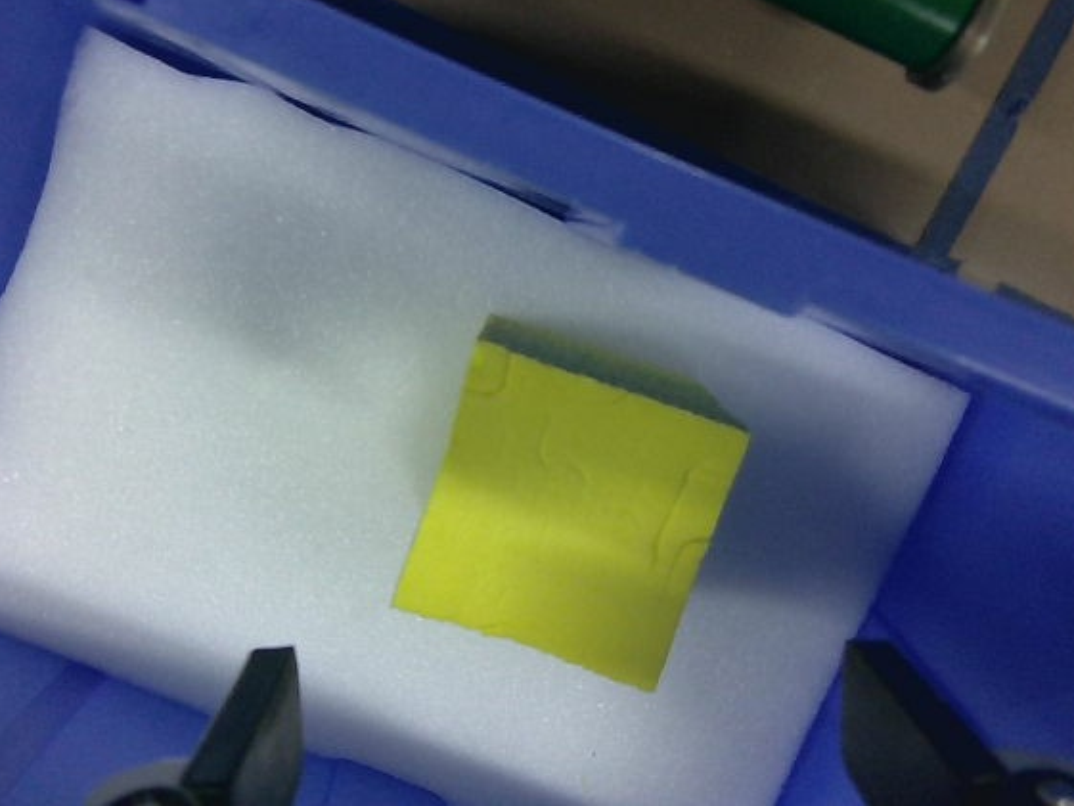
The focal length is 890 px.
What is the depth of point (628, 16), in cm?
25.6
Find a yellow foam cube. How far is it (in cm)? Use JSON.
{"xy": [567, 525], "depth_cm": 19.1}
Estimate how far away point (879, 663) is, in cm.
13.0
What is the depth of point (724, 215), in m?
0.133
